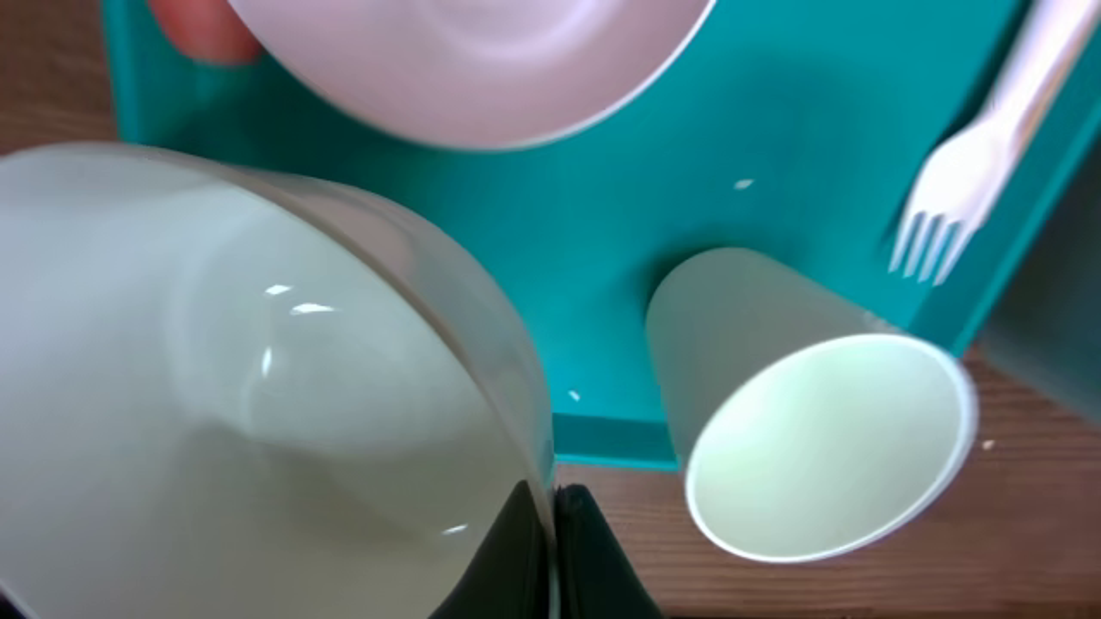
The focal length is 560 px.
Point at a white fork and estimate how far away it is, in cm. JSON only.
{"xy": [969, 165], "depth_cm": 19.3}
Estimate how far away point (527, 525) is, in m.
0.075
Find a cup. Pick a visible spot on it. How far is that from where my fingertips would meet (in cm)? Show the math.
Where the fingertips would meet: at (546, 508), depth ≈ 9.5 cm
Cup: at (823, 410), depth ≈ 18.6 cm
Forward = object depth − fingertip depth = 18.6 − 9.5 = 9.1 cm
Right of the fingertips ≈ 9.1 cm
Down from the fingertips ≈ -0.1 cm
Straight-line distance = √(forward² + right² + down²) = √(9.1² + 9.1² + (-0.1)²) = 12.9 cm
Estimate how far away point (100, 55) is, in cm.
16.2
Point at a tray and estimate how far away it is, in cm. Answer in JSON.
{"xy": [762, 153], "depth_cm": 19.2}
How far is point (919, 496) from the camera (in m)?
0.156
